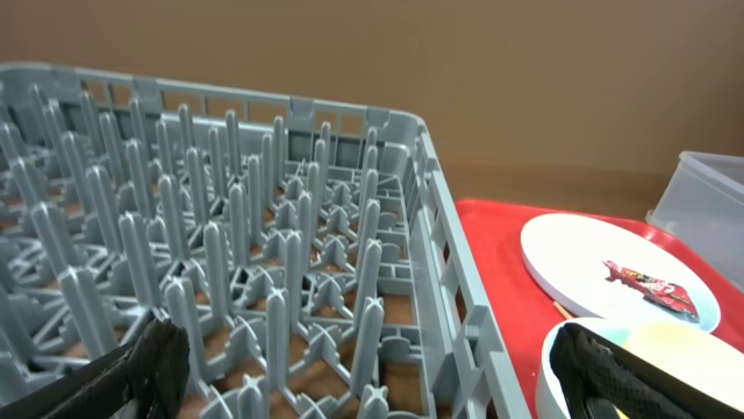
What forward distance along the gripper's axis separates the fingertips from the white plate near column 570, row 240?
Approximately 31.1 centimeters.
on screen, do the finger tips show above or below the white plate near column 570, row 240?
Below.
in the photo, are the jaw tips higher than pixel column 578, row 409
Yes.
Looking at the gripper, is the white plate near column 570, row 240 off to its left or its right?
Right.
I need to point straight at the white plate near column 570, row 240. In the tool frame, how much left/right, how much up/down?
23.2 centimeters to the right, 15.3 centimeters down.
